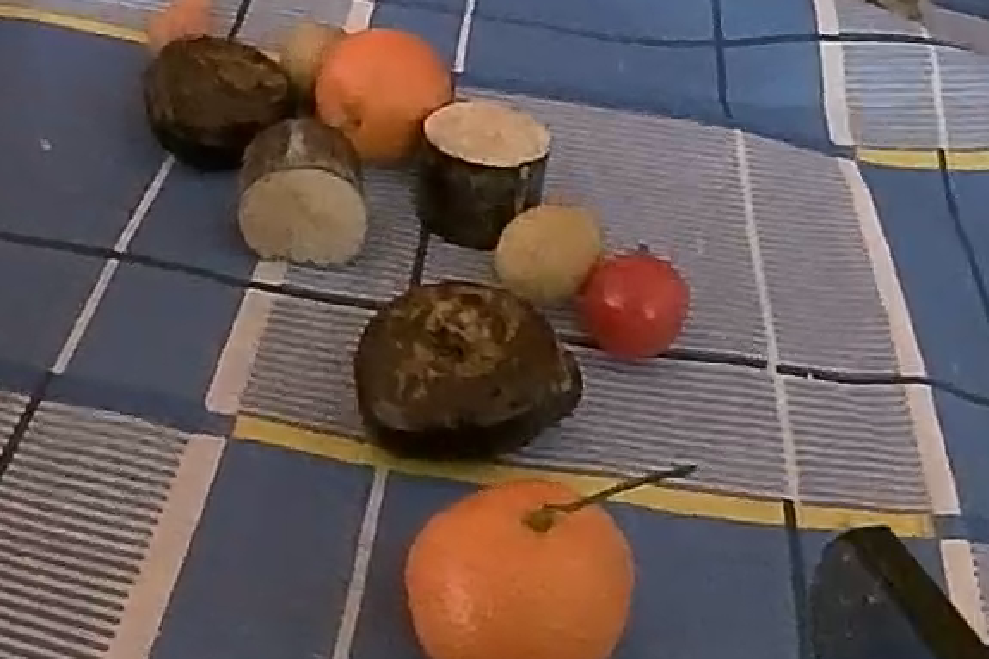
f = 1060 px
To get to the dark brown fruit located at x=470, y=369, what vertical direction in the photo does the stemmed orange located at x=522, y=584 need to move in?
Answer:
Up
Is the red tomato located at x=633, y=300 too wide for a parallel gripper with a 1 cm stroke?
Answer:
Yes
What horizontal direction, left or right, takes the red tomato located at x=633, y=300 to the dark brown fruit located at x=470, y=369 in this picture?
Answer:
Left
Is the small tan fruit located at x=547, y=248 supposed to come closer to the camera or go farther from the camera to get to the stemmed orange located at x=522, y=584?
Answer:
Closer
The stemmed orange located at x=522, y=584 doesn't move. Which direction in the frame, up or down, does the small tan fruit located at x=547, y=248 have to travel to reach it?
Answer:
Down
